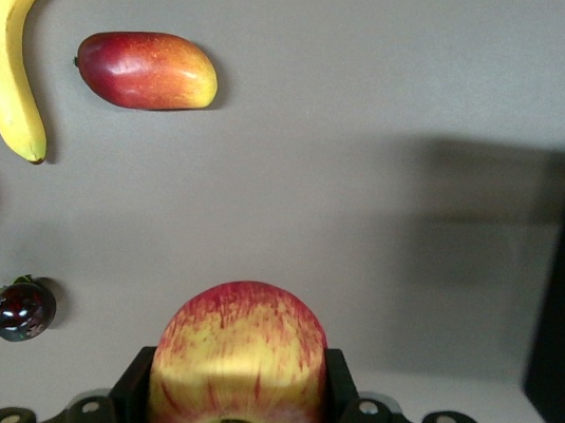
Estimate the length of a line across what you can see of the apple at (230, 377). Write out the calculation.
Physical span ≈ 5.7 cm
Endpoints: (150, 377), (324, 377)
Apparent span = 324 - 150 = 174 px
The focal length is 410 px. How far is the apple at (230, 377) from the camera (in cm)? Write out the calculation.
Depth = focal length · physical span / apparent span = 410 · 5.7 / 174 = 13.4 cm
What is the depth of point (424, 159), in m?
0.400
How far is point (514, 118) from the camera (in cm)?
38.8
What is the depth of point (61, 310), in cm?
45.2
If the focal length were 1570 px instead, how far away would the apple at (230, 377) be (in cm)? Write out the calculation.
Depth = focal length · physical span / apparent span = 1570 · 5.7 / 174 = 51.4 cm
